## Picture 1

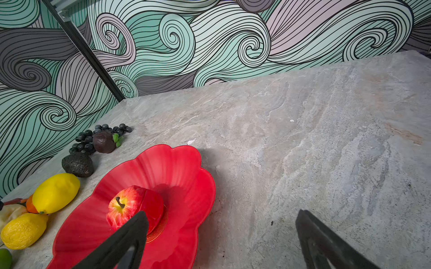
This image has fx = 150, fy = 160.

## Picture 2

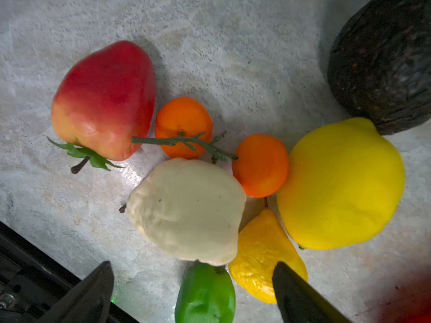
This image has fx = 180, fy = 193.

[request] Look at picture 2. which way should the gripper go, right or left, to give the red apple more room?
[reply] right
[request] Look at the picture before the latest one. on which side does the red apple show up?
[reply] left
